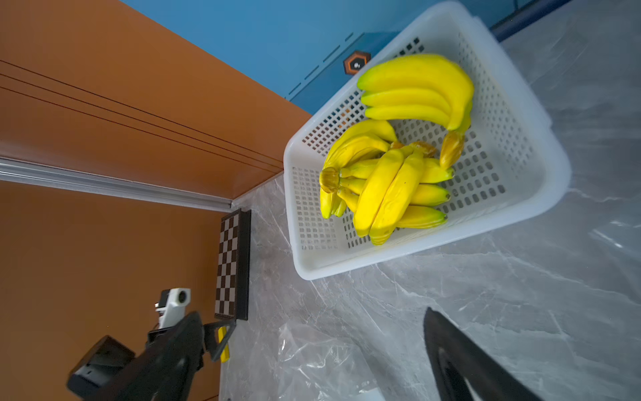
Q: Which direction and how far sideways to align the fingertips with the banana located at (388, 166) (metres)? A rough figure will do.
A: Close to 0.10 m to the right.
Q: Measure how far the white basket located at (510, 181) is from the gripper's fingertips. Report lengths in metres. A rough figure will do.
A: Distance is 0.31 m.
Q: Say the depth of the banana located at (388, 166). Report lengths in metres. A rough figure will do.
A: It's about 0.30 m away.
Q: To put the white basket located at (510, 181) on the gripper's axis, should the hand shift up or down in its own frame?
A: Move down.
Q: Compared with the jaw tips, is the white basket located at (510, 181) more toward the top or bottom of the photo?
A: The white basket located at (510, 181) is nearer the top of the photo than the jaw tips.
